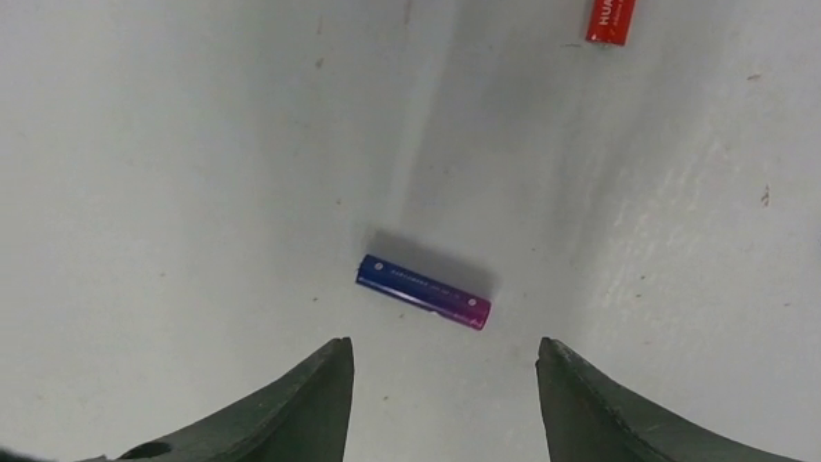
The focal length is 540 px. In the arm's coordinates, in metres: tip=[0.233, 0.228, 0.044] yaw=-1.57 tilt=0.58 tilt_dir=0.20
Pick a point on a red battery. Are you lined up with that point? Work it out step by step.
Red battery: at (610, 26)
Spot straight below the gripper: (453, 323)
Gap right in the image ≈ 0.040 m
Gap up in the image ≈ 0.083 m
Image right, in the arm's axes = (cos(yaw), sin(yaw)) = (cos(-1.57), sin(-1.57)) = (0.001, -1.000)
Image up, in the arm's axes = (-sin(yaw), cos(yaw)) = (1.000, 0.001)
Move = gap right · image right + gap up · image up = 0.040 · (0.001, -1.000) + 0.083 · (1.000, 0.001) = (0.083, -0.040) m
Target = tip + move = (0.233, 0.228) + (0.083, -0.040) = (0.316, 0.188) m
Distance to move = √(0.083² + (-0.040)²) = 0.092 m
Lined up (within 0.02 m)? 0.092 ≥ 0.02, so no
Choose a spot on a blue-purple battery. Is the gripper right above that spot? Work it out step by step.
Blue-purple battery: at (382, 275)
Spot straight below the gripper: (453, 323)
Gap right in the image ≈ -0.022 m
Gap up in the image ≈ 0.014 m
Image right, in the arm's axes = (cos(yaw), sin(yaw)) = (cos(-1.57), sin(-1.57)) = (0.001, -1.000)
Image up, in the arm's axes = (-sin(yaw), cos(yaw)) = (1.000, 0.001)
Move = gap right · image right + gap up · image up = -0.022 · (0.001, -1.000) + 0.014 · (1.000, 0.001) = (0.014, 0.022) m
Target = tip + move = (0.233, 0.228) + (0.014, 0.022) = (0.247, 0.250) m
Distance to move = √(0.014² + 0.022²) = 0.026 m
Lined up (within 0.02 m)? 0.026 ≥ 0.02, so no
